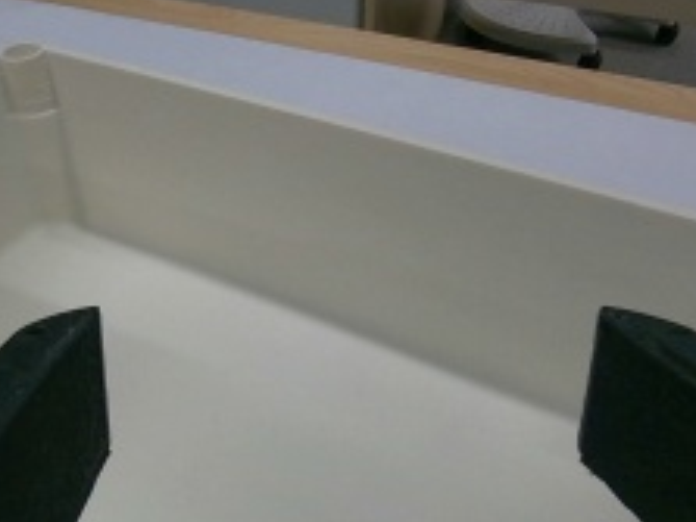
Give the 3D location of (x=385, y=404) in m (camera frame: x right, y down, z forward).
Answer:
(0.013, 0.050, 0.234)

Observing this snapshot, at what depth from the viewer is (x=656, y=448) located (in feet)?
0.278

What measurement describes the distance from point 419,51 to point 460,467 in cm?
37.1

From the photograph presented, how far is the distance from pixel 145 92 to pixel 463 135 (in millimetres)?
190

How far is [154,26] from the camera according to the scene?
0.508 metres

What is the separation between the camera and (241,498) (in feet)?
0.668

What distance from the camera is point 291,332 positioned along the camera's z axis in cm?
26.0

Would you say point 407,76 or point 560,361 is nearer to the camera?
point 560,361

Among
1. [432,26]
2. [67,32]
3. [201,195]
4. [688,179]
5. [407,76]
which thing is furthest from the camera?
[432,26]

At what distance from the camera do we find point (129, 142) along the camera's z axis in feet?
0.888

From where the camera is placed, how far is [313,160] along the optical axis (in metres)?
0.237

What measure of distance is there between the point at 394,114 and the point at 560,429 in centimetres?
22.8

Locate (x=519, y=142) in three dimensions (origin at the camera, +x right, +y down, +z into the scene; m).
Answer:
(0.091, -0.063, 0.380)

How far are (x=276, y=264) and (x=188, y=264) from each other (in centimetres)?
4.4

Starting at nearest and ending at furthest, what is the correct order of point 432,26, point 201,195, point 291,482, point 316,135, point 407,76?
point 291,482, point 316,135, point 201,195, point 407,76, point 432,26

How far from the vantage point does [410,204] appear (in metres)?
0.228

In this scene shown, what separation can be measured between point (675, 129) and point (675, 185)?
0.199ft

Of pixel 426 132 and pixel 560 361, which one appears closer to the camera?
pixel 560 361

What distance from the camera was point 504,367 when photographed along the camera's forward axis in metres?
0.238

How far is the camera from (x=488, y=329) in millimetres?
235

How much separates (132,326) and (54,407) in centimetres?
19.0

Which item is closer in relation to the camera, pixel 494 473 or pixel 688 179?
pixel 494 473

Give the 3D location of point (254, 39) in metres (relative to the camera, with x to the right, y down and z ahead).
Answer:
(-0.072, -0.168, 0.521)
